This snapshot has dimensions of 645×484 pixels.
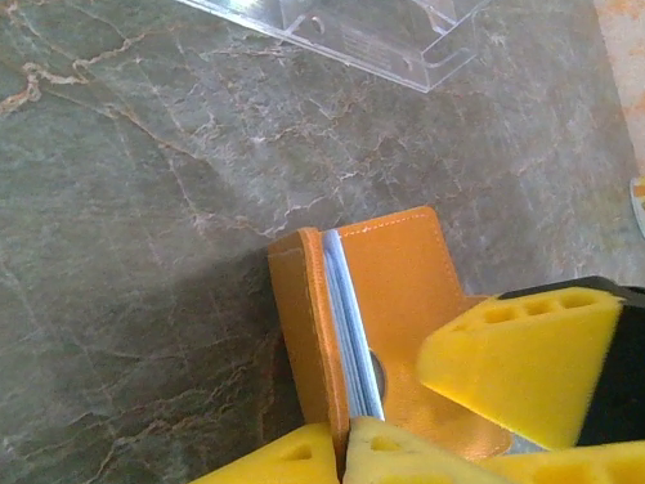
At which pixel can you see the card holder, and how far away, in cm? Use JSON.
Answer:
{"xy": [392, 287], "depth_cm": 18.2}

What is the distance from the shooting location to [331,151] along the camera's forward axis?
19.7cm

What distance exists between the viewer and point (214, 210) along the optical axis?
6.01 inches

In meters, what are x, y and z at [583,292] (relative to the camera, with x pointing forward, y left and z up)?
(0.159, -0.085, -0.016)

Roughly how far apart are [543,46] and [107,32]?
1.291 ft

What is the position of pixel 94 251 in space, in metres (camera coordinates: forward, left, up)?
(0.125, 0.055, -0.002)

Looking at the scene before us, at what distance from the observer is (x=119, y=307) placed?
126 mm

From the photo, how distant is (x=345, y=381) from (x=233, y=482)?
33 mm

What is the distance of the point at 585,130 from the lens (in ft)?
1.519

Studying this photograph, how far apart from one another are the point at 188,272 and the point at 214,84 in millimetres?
63

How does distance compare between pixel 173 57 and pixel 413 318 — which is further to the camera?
pixel 413 318

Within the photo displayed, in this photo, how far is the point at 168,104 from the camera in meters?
0.150

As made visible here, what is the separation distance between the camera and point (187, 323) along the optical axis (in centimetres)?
13.8

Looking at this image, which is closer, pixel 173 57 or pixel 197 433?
pixel 197 433

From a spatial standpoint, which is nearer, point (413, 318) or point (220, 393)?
point (220, 393)

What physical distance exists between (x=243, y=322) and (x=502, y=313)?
8.4 centimetres

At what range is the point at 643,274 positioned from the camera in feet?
1.639

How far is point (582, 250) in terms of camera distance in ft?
1.252
